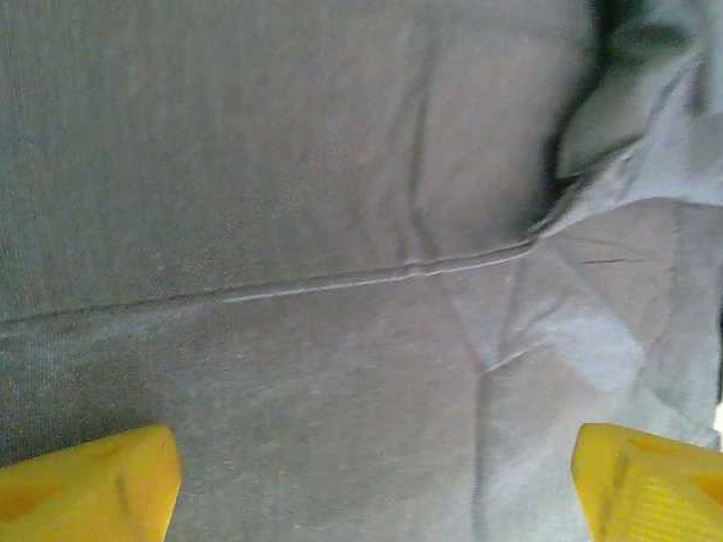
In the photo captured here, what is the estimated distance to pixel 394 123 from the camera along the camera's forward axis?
0.12 m

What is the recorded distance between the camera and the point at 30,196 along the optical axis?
7.5cm

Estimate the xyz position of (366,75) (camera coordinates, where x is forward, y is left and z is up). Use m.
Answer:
(0.112, -0.001, 0.047)

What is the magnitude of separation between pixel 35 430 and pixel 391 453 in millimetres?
90

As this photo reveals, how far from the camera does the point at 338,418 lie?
12.3 cm

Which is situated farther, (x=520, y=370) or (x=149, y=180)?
(x=520, y=370)

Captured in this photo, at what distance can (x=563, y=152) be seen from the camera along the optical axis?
15.5 cm

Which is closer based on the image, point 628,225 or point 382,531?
point 382,531

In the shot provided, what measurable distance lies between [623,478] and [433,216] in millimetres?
80

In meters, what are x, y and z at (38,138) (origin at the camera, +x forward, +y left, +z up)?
(0.074, 0.051, 0.021)

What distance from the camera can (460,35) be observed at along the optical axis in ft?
0.42

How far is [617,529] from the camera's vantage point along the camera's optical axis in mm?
78

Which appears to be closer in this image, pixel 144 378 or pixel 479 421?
pixel 144 378

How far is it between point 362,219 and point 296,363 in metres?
0.04

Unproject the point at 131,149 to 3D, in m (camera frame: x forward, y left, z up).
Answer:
(0.081, 0.040, 0.021)

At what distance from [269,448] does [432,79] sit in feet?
0.34

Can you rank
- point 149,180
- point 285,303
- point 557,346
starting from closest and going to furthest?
point 149,180 < point 285,303 < point 557,346

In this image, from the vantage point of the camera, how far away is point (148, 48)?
0.264 ft

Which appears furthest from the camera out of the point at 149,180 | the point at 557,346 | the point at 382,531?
the point at 557,346

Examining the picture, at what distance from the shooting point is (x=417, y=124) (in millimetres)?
126

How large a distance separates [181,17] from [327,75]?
3.3cm

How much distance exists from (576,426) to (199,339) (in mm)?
181

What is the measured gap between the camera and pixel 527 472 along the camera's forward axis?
19.0 centimetres
